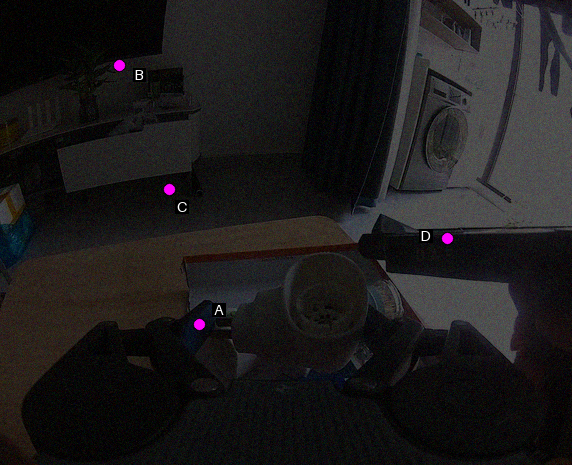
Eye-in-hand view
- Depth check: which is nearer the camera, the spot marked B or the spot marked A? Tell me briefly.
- The spot marked A, it seems.
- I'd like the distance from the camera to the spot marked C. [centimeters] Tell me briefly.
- It's roughly 128.9cm from the lens.
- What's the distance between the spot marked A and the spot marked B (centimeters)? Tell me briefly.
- Roughly 149.3cm.
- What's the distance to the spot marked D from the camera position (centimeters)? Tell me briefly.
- It's about 9.5cm away.
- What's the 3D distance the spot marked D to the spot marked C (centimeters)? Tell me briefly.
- They're about 139.7cm apart.
